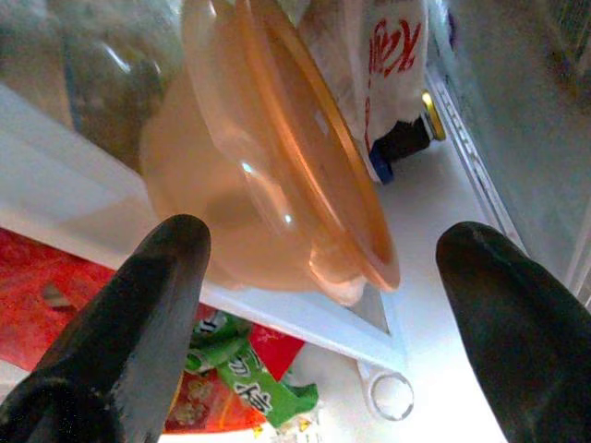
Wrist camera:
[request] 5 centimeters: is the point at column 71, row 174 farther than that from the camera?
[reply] Yes.
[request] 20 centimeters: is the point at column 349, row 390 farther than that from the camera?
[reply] Yes.
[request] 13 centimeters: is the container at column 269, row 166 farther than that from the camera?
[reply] No.
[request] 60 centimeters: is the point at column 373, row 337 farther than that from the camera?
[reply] No.
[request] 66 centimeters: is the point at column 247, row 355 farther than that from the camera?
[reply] No.
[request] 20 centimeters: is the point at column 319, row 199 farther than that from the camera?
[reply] No.
